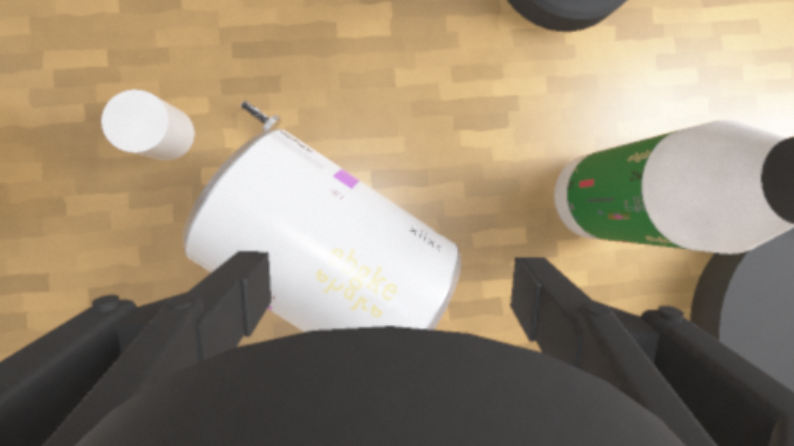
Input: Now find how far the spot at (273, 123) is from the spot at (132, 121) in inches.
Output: Around 3 inches.
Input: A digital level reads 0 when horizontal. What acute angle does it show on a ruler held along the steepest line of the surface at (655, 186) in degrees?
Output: Around 90 deg.
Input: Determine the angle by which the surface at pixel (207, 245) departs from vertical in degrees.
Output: Around 54 deg.
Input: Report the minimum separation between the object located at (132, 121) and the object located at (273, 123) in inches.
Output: Around 1 inch.
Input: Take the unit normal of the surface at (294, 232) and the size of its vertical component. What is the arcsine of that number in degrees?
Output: Around 85 deg.
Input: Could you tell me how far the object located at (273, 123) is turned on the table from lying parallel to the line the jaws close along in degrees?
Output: Around 35 deg.
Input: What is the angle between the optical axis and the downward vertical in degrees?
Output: Around 5 deg.
